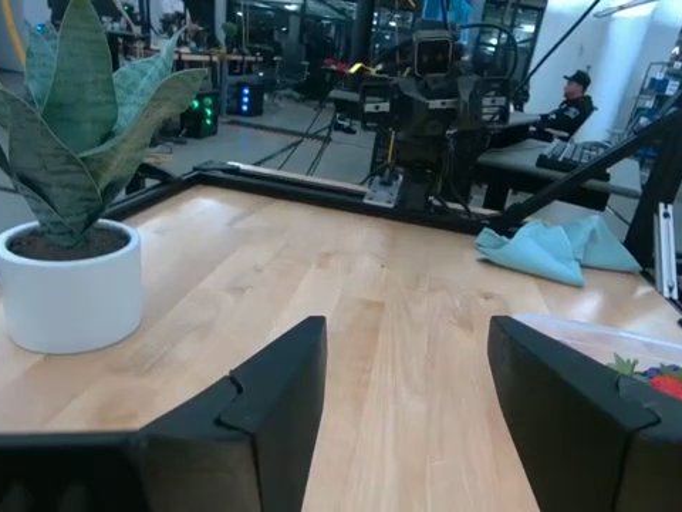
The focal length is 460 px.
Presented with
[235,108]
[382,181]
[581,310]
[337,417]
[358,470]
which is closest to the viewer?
[358,470]

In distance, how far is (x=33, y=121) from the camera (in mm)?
276

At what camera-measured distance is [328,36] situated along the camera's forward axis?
173.35 inches

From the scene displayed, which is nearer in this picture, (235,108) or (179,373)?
(179,373)

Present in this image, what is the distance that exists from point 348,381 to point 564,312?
29.8 centimetres

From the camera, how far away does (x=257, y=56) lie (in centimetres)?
440.4

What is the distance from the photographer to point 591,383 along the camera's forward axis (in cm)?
6.8

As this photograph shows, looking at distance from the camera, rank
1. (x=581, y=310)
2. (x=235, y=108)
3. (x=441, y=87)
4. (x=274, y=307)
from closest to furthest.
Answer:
(x=274, y=307), (x=581, y=310), (x=441, y=87), (x=235, y=108)

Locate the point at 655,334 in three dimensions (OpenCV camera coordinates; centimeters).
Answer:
(35.4, 8.9, 49.1)

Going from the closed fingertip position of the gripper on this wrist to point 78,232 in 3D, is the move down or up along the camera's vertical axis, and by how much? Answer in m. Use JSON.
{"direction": "up", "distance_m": 0.037}

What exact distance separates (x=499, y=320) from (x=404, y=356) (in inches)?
12.09

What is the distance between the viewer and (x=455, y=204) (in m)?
0.78

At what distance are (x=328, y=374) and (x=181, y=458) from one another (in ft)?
1.09

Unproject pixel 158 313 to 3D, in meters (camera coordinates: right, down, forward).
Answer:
(-0.161, 0.051, 0.418)

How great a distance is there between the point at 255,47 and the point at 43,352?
4.55 m

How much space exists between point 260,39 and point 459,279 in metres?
4.42

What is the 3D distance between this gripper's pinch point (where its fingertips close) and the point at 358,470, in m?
0.21

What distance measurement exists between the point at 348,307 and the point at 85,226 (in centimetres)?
24.0

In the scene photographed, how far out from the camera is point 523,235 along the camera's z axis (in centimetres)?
65.0

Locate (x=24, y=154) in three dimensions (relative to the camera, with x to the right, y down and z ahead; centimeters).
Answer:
(-19.7, -6.3, 29.8)

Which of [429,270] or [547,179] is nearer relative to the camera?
[429,270]

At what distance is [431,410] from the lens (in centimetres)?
34.1

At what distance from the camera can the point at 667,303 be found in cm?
57.6

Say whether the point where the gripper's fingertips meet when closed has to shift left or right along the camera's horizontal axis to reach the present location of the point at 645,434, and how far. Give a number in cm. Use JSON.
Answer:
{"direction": "right", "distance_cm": 2.0}

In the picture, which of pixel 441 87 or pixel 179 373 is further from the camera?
pixel 441 87

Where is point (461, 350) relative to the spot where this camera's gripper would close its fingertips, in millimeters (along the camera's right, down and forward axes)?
(94, 67, 310)

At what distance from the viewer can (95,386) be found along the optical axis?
0.33m
